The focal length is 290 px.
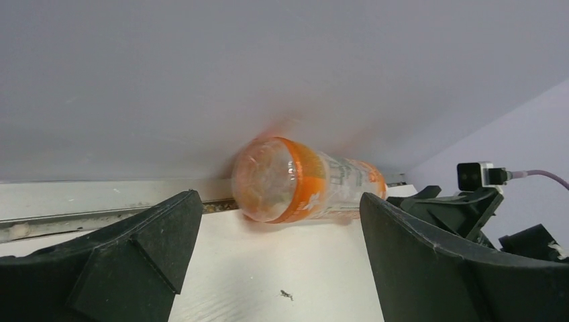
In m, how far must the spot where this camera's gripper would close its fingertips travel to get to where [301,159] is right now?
0.060

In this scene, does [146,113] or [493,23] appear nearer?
[146,113]

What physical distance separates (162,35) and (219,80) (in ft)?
0.134

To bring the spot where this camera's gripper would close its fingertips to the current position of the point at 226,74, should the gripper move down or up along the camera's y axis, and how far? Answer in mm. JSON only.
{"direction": "up", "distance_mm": 64}

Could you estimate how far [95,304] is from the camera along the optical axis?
7.1cm

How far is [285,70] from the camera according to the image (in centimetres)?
17.2

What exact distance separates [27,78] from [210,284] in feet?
0.440

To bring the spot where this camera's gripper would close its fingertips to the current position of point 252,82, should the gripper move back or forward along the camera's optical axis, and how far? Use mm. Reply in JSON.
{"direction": "forward", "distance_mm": 19}

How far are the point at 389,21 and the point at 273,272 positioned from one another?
18.7cm

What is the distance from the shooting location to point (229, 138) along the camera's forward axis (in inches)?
8.26

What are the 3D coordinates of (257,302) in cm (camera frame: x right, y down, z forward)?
(-2.0, 9.1, 19.1)

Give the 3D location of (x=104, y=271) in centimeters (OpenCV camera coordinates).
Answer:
(-4.7, 2.7, 7.4)

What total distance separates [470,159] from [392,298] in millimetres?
699

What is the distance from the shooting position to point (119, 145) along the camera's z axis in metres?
0.162

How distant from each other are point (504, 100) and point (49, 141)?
0.631 meters

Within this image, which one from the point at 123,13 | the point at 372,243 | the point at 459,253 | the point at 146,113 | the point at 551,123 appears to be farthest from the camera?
the point at 551,123

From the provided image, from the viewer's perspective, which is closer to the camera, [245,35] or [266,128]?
[245,35]

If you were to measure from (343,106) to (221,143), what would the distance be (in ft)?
0.356

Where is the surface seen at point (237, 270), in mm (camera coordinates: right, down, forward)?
(-34, 71, 194)

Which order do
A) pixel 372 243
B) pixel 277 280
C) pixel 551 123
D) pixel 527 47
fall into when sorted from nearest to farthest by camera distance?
pixel 372 243, pixel 277 280, pixel 527 47, pixel 551 123

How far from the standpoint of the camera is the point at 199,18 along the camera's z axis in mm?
119

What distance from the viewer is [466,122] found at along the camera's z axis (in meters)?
0.535

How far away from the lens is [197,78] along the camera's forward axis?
0.482ft

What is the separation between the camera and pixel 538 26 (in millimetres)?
290

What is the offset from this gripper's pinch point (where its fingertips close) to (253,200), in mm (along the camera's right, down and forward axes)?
(-20, 9, 61)

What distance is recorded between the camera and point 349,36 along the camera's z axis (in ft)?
0.562

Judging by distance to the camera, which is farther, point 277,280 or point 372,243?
point 277,280
